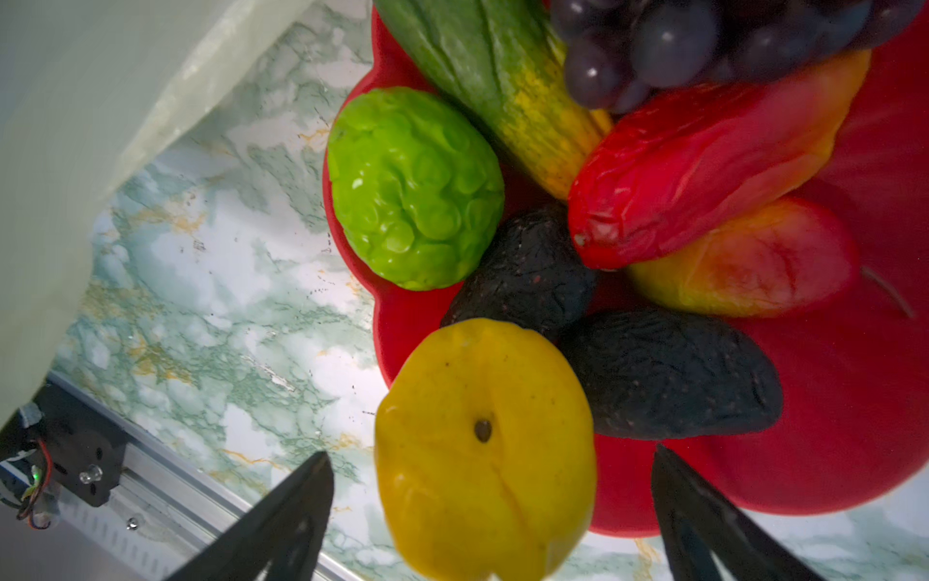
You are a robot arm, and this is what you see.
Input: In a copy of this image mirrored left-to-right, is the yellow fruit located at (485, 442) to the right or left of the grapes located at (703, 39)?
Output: right
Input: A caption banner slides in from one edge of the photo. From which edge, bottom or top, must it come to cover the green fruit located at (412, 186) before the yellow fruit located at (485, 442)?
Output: top
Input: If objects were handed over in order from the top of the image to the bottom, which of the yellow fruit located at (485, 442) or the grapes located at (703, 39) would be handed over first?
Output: the grapes
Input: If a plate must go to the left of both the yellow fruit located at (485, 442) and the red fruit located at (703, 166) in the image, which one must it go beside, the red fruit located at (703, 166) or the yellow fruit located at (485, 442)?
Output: the yellow fruit
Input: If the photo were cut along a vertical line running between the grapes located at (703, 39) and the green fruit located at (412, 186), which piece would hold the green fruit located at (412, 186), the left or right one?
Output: left
